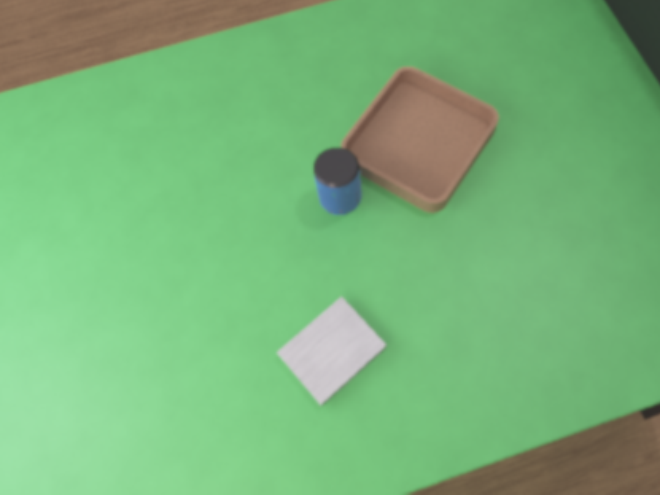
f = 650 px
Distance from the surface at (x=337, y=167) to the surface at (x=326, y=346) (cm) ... 27.7
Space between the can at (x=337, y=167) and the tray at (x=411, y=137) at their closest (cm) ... 1.8
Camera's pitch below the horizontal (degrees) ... 67
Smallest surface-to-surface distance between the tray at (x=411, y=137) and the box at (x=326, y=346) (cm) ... 20.6
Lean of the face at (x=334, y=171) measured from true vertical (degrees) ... 90
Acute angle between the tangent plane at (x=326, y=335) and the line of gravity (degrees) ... 90
